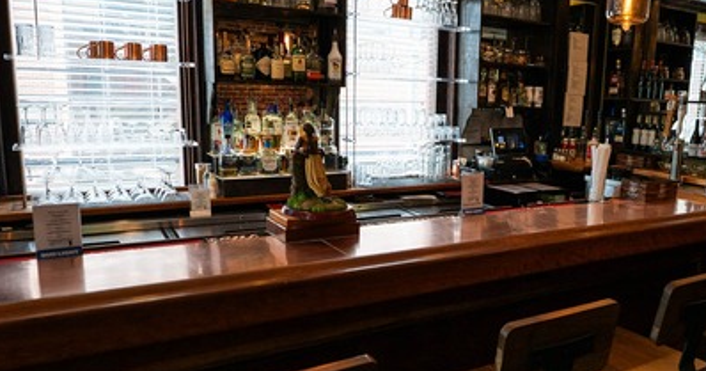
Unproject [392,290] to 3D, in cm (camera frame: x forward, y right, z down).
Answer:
(152, 11, 27)

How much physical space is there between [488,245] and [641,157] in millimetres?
4338

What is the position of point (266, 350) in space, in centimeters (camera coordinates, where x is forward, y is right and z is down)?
(159, -20, 42)

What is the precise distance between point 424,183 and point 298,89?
1167 mm

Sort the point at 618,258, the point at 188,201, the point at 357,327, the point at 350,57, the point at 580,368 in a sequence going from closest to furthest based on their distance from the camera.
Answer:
the point at 580,368, the point at 357,327, the point at 618,258, the point at 188,201, the point at 350,57

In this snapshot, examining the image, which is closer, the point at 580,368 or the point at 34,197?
the point at 580,368

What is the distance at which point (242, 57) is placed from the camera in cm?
408

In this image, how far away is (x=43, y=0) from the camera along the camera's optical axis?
3.99m

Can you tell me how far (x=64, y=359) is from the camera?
4.24 feet

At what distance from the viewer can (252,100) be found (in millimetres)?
4432

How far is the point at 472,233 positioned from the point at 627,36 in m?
4.47

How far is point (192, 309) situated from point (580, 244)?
1144 millimetres

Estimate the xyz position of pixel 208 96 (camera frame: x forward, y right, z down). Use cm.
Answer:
(414, -90, -58)

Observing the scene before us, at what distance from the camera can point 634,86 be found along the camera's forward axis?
5.42 metres

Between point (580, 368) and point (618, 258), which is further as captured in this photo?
point (618, 258)

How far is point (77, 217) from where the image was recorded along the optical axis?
1621 millimetres

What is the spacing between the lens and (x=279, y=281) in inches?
55.1

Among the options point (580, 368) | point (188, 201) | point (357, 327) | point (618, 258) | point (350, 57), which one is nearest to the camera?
point (580, 368)

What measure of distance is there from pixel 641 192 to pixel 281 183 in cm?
230

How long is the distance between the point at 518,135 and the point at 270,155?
7.09 feet

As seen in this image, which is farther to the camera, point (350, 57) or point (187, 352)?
point (350, 57)

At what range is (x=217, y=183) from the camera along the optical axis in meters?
3.90

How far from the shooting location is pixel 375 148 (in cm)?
509
